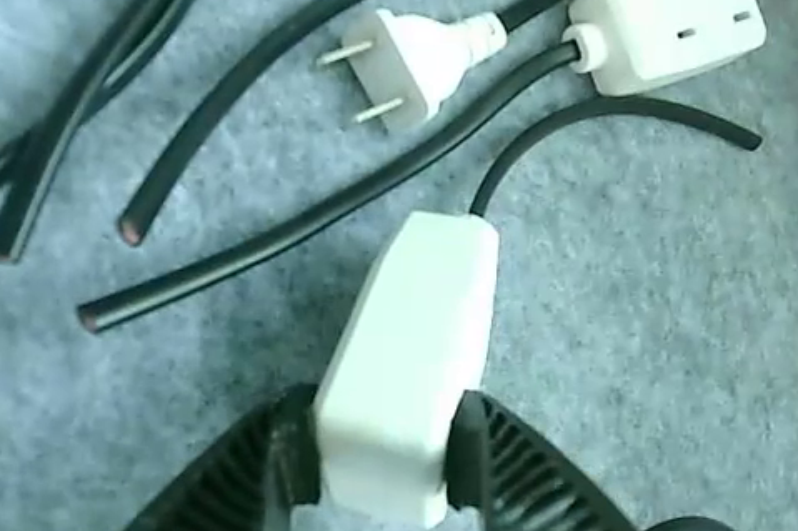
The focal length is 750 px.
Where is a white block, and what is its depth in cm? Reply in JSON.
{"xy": [408, 343], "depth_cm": 11.5}
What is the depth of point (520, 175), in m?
0.179
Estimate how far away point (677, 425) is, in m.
0.197
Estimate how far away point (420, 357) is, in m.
0.113
